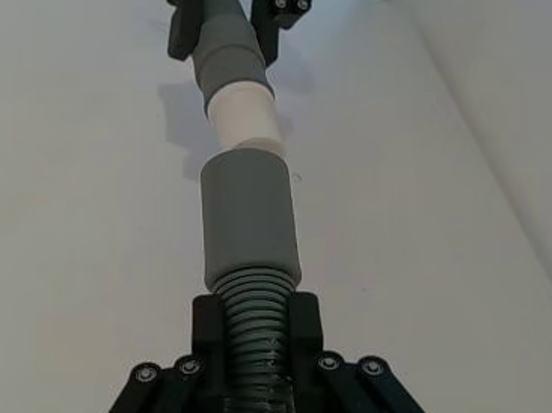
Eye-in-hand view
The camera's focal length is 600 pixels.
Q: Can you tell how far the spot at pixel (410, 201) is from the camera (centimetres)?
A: 45.4
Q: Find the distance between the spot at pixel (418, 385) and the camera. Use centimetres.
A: 34.2
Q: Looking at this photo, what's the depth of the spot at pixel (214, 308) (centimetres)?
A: 16.6
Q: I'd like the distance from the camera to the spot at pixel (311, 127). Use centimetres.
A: 47.3
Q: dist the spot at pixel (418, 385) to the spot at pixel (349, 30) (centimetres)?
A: 39.3
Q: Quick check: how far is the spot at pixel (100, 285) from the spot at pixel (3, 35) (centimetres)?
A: 21.2
